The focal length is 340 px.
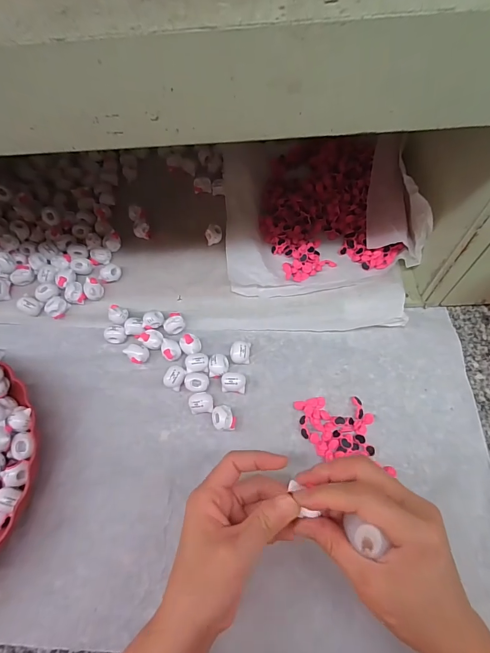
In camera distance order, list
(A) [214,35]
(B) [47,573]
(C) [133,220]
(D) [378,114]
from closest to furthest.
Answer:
(A) [214,35] → (D) [378,114] → (B) [47,573] → (C) [133,220]

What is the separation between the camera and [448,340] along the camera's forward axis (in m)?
0.385

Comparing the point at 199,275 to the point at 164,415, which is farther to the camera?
the point at 199,275

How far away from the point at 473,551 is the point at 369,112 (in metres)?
0.362

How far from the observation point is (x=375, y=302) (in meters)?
0.400

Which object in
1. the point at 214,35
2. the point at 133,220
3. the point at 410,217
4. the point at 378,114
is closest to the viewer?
the point at 214,35

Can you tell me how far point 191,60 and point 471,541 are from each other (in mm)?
419

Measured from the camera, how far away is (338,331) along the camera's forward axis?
15.75 inches

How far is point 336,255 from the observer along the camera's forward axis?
43.4cm

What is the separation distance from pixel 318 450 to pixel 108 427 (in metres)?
0.216

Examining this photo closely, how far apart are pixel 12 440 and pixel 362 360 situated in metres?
0.366

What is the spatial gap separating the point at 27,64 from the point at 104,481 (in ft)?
1.069

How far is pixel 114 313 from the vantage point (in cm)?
39.6

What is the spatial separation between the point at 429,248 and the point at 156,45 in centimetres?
33.4

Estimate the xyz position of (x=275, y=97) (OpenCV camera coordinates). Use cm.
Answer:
(1.7, -13.0, 19.5)

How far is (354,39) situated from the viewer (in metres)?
0.172

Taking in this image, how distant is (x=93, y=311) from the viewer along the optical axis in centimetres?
42.3

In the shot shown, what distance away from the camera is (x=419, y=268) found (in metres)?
0.410

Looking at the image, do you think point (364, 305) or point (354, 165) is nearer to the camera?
point (364, 305)

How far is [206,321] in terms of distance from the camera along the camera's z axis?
16.34 inches

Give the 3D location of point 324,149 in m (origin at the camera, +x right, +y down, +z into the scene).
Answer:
(0.118, -0.262, 0.510)

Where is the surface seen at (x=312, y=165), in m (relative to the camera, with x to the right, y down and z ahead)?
(0.099, -0.235, 0.502)

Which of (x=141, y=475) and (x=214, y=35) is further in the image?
(x=141, y=475)
